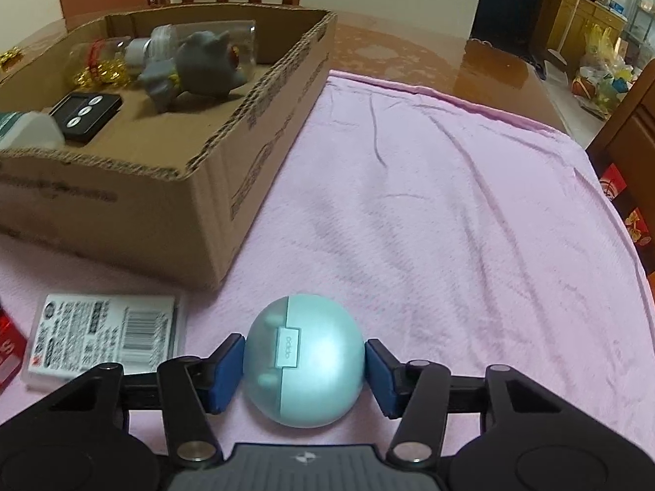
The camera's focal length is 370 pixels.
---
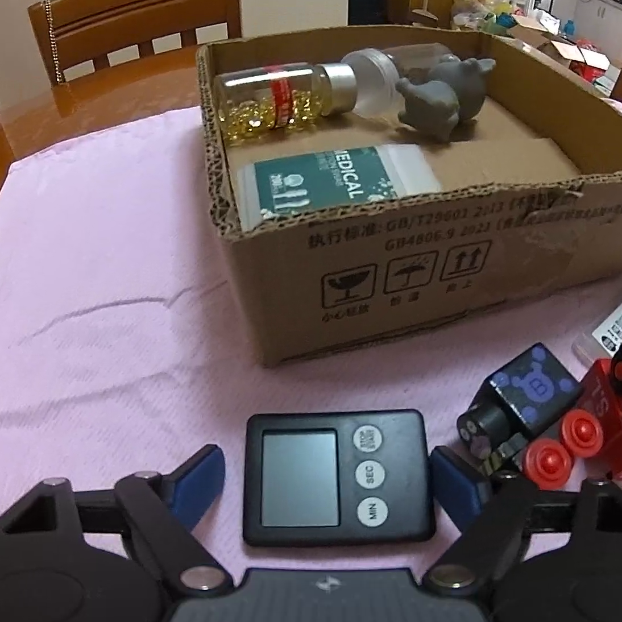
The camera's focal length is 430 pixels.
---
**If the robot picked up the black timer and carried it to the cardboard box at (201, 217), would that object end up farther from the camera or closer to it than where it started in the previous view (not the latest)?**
Closer

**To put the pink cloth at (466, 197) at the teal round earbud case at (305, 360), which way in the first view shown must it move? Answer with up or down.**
Down

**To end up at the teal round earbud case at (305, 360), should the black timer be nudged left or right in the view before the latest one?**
Right

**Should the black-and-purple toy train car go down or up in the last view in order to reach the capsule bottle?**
Up

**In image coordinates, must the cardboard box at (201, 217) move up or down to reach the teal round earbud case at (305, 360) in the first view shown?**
Down

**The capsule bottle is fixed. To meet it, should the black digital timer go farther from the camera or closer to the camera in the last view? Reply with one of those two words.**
Farther

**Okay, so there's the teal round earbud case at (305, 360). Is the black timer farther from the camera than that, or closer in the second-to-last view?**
Farther

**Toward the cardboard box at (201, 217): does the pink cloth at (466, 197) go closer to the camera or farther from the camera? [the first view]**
Closer

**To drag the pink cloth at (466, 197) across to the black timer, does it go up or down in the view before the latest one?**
Up

